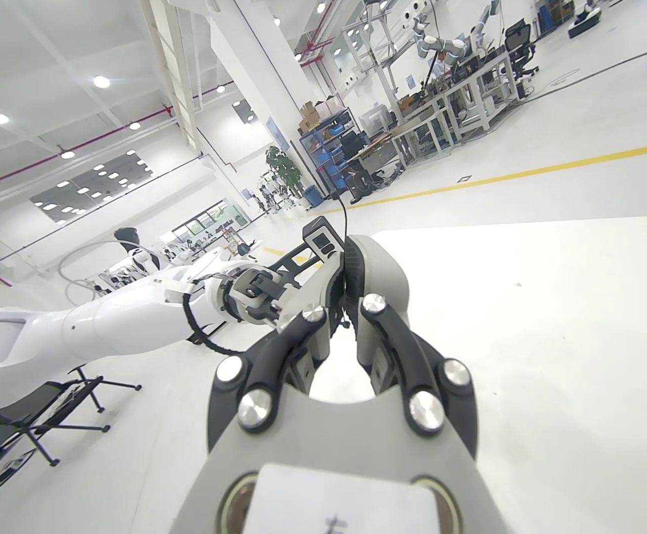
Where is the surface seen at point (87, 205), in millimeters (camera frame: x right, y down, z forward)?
(-6215, -1073, 5472)

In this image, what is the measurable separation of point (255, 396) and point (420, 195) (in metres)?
2.991

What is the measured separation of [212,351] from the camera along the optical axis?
238.6 cm

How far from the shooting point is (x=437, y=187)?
8.895ft

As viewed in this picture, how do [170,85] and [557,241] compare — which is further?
[170,85]

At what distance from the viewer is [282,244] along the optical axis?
4179mm

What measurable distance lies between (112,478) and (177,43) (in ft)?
21.004

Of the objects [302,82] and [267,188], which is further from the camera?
[267,188]

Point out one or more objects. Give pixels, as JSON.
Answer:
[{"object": "strap", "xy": [345, 217]}]

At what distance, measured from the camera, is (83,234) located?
5351mm

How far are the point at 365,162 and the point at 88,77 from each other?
547.1cm

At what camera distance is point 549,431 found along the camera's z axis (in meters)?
0.223

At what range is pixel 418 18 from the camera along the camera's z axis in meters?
3.036

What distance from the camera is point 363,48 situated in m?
4.054

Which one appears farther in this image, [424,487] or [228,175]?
[228,175]

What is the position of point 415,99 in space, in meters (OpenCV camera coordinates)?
(1.270, -2.611, 3.915)

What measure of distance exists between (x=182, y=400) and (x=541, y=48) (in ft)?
25.719

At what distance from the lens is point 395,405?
0.061 meters
